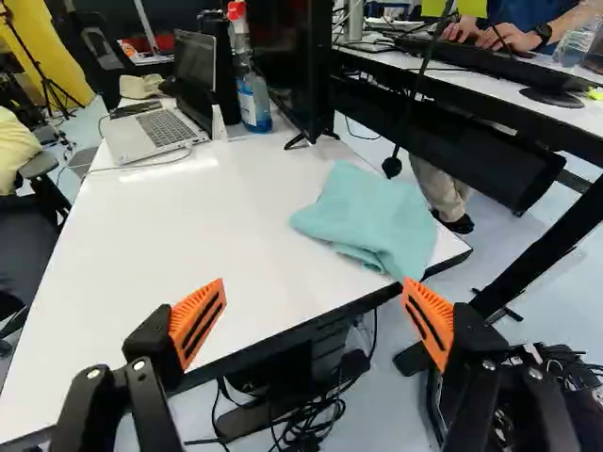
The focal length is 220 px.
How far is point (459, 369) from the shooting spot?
110 mm

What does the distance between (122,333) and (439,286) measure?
1.300 metres

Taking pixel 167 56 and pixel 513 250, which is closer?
pixel 513 250

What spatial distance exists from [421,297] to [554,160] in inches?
14.66

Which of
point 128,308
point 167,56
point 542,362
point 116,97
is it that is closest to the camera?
point 128,308

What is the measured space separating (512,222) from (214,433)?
203.2 centimetres

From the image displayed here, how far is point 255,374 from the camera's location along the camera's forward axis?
85.6 centimetres

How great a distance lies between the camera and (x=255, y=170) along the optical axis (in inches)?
19.60

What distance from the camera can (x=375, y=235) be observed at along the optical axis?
1.121 feet

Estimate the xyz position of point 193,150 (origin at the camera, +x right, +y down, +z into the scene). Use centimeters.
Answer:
(-29.2, -21.2, 56.1)

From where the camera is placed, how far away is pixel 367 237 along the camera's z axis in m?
0.340

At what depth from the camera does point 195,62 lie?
58.1 centimetres

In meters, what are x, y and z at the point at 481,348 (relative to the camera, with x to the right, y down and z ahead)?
(0.078, 0.052, 0.101)

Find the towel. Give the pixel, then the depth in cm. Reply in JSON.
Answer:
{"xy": [363, 212], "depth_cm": 37.9}

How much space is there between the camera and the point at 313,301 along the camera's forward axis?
28.6cm

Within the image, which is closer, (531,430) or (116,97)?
(531,430)

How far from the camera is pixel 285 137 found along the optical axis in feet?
2.033

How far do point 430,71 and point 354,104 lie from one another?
0.909 ft
